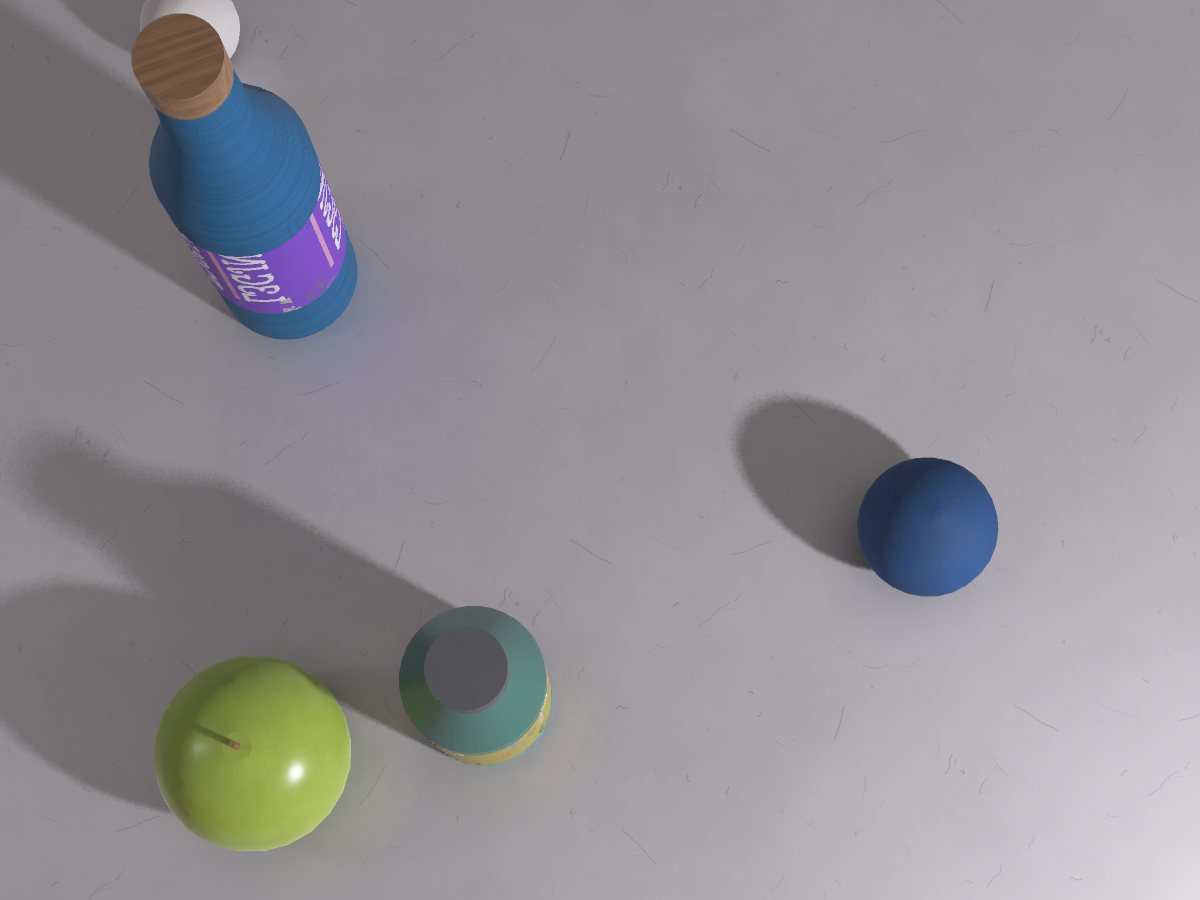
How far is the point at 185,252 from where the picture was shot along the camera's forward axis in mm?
879

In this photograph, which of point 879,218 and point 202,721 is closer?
point 202,721

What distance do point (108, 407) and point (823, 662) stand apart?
1.058ft

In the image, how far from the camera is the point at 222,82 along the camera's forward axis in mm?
656

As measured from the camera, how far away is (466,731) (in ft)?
2.431

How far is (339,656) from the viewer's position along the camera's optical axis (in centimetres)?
84.1

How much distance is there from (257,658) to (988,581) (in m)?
0.303

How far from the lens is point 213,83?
650mm

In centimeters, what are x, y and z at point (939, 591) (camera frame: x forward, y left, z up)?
(81.1, -13.6, -5.7)

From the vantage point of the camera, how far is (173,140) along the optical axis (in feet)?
2.268

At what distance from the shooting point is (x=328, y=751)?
0.778m

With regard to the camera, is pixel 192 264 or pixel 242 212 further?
pixel 192 264

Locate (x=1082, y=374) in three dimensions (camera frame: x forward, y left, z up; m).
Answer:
(0.865, -0.207, 0.032)

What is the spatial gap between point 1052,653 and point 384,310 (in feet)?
1.044

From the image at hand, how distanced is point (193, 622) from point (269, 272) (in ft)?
0.525

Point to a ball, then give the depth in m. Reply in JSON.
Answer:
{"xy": [927, 526], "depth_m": 0.794}

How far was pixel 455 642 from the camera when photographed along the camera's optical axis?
28.48 inches

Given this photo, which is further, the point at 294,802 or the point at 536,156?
the point at 536,156
